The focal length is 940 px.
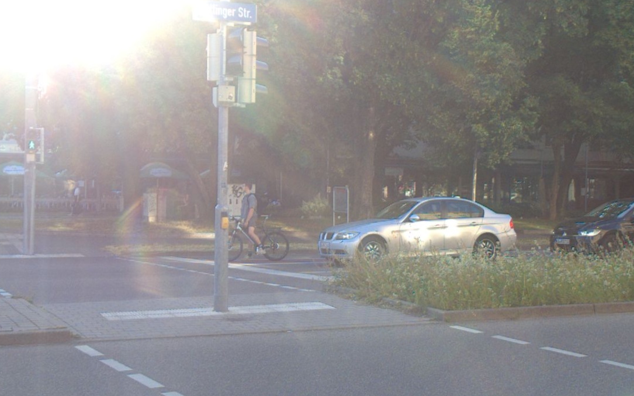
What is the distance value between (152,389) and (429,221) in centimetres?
1351

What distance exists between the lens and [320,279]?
51.5 ft

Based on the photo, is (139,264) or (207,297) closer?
(207,297)

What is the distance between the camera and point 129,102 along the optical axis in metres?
28.6

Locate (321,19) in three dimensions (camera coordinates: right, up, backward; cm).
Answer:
(15, 524, -2905)

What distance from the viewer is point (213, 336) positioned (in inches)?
370

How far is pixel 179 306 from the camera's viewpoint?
11.4 metres

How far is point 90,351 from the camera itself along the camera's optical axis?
8446 millimetres

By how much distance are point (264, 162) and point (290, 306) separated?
48250mm

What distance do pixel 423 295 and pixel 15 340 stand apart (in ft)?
15.1

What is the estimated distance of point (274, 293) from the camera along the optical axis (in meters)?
12.8

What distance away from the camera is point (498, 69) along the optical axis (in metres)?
29.7

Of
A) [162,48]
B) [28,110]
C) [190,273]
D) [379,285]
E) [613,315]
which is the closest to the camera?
[613,315]

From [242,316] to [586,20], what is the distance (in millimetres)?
31741

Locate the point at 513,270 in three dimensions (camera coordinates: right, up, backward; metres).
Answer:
(2.42, -0.85, -11.57)

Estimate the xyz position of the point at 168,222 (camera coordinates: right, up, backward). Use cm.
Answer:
(-545, -86, -3478)

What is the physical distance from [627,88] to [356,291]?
2445 cm

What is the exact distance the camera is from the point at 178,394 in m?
6.89

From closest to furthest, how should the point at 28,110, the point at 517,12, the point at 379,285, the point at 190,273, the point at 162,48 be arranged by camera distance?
the point at 379,285
the point at 190,273
the point at 28,110
the point at 162,48
the point at 517,12

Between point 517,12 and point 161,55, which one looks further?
point 517,12

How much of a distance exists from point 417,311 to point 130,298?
398 cm

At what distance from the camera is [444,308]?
10732 millimetres
